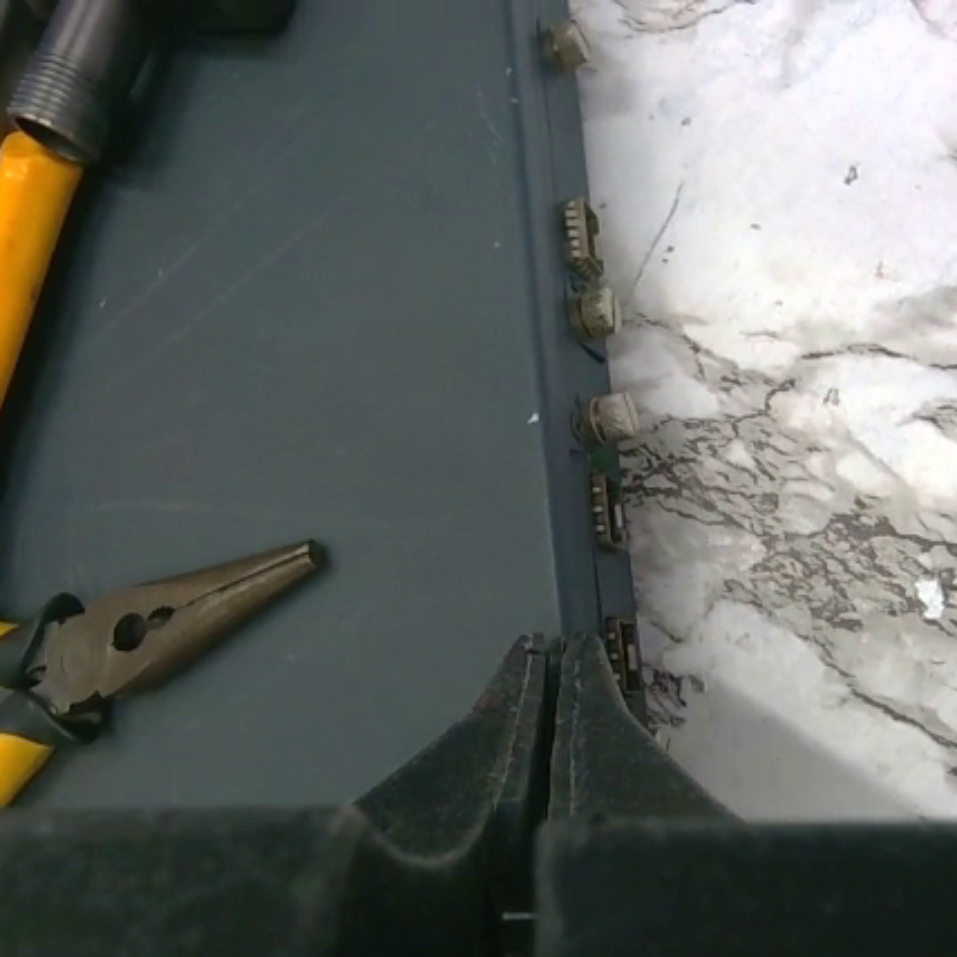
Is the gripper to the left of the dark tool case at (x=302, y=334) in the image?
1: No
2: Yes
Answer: 1: No
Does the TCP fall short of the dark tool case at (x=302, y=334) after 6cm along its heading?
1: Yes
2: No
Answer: 1: Yes
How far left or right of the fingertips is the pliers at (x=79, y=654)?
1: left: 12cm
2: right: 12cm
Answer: 1: left: 12cm
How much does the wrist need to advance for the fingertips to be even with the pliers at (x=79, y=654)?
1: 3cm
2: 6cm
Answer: 1: 3cm
